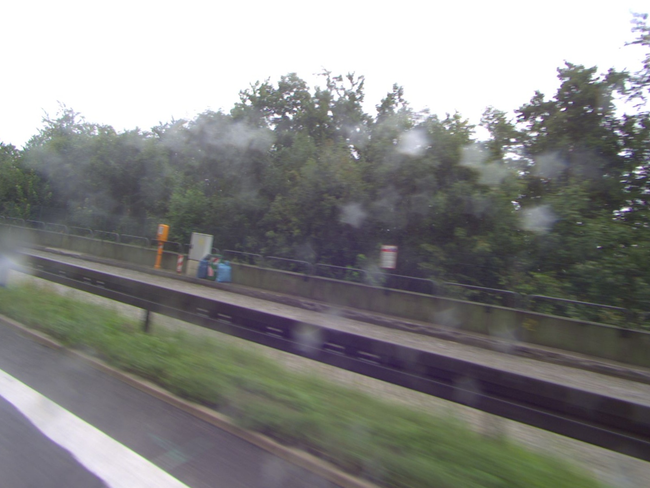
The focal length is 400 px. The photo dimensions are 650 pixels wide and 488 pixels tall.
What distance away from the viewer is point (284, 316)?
9.65 meters

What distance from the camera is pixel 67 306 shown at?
232 inches

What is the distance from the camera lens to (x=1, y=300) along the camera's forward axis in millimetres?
5762

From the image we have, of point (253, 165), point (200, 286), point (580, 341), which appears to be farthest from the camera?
point (253, 165)

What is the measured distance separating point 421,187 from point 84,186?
26.8 m

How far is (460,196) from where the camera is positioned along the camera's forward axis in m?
14.7

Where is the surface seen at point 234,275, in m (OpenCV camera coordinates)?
(-3.26, 1.10, 14.47)

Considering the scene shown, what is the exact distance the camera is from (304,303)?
1186cm

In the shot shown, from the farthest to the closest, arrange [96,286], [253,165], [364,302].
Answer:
[253,165], [364,302], [96,286]

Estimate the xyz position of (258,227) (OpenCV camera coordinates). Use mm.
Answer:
(-3349, -821, 20532)

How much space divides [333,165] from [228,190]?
7603 millimetres

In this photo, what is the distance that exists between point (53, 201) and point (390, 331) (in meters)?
28.4

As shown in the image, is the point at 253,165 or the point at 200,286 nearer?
the point at 200,286

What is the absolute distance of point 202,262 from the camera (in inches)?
565

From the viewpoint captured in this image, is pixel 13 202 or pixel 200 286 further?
pixel 13 202

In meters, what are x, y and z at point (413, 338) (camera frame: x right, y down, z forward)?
(2.04, 2.10, 9.11)

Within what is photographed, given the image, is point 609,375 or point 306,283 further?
point 306,283

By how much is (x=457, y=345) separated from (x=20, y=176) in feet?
101

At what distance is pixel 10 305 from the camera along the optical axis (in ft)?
18.3

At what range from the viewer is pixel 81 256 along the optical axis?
1814 cm

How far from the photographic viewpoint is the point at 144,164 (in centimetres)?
2451

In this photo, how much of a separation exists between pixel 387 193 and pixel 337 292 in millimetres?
5767

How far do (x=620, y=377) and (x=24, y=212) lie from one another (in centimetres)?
3378
